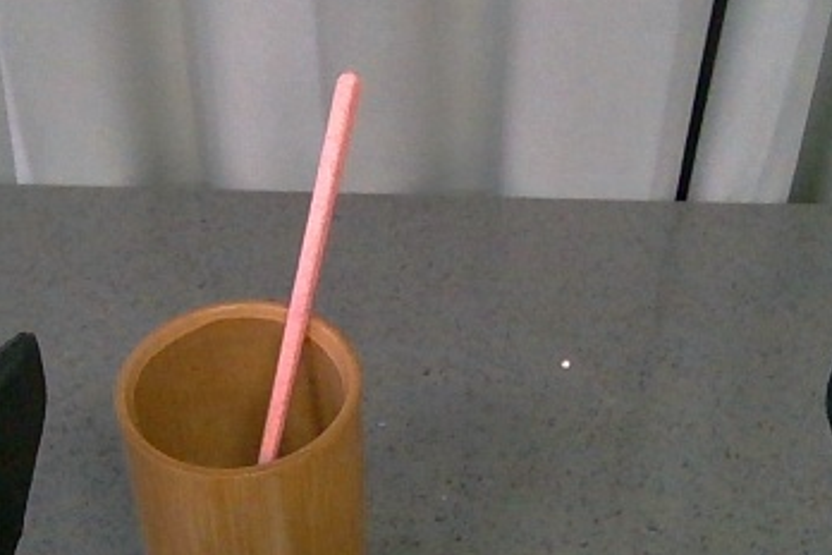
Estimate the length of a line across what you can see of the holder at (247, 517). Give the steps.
True span ≈ 7.3 cm
Edges: (141, 510), (363, 502)
Span in the image = √((363 - 141)² + (510 - 502)²) = 222 px
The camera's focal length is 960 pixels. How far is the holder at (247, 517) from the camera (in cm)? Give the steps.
Depth = focal length × true span / span in the image = 960 × 7.3 / 222 = 31.6 cm
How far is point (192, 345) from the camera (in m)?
0.34
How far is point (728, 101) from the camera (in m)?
0.61
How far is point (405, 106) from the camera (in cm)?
63.2
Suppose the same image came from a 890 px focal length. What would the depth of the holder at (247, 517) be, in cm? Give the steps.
Depth = focal length × true span / span in the image = 890 × 7.3 / 222 = 29.3 cm
